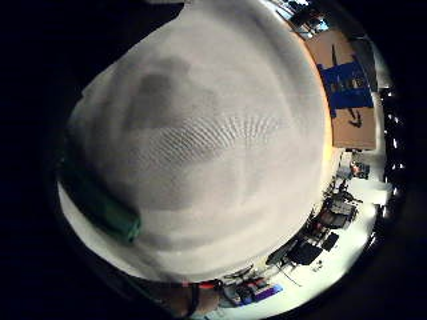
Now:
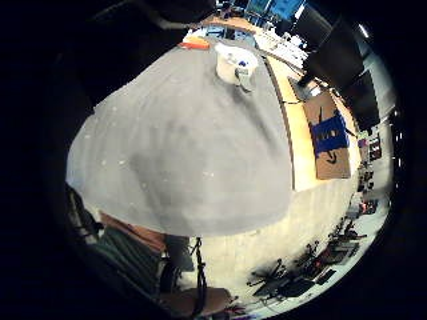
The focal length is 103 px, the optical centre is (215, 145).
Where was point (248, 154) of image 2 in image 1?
[239, 133]
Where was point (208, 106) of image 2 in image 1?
out of view
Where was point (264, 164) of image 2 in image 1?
[292, 158]
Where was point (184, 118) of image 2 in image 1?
out of view
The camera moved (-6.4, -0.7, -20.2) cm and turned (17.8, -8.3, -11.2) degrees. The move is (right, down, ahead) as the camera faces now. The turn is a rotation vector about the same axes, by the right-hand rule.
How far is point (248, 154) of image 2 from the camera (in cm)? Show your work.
In image 1: (239, 133)
Lens distortion: small
Corrected for the turn = (239, 133) rotated by (-17.8, 8.3, 11.2) degrees = (255, 172)
Disparity in y = 172 - 154 = 18 px
Pixels from centre = 172 - 145 = 27 px
Depth = (focal length · move down - pixels from centre · move ahead) / disparity = (103 · (-0.7) - 27 · (-20.2)) / 18 = (-72.1 - (-545.4)) / 18 = 473.3 / 18 = 26.3 cm
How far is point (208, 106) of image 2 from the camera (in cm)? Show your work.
In image 1: out of view, so can't triangulate
Depth by eye ≈ 28.1 cm
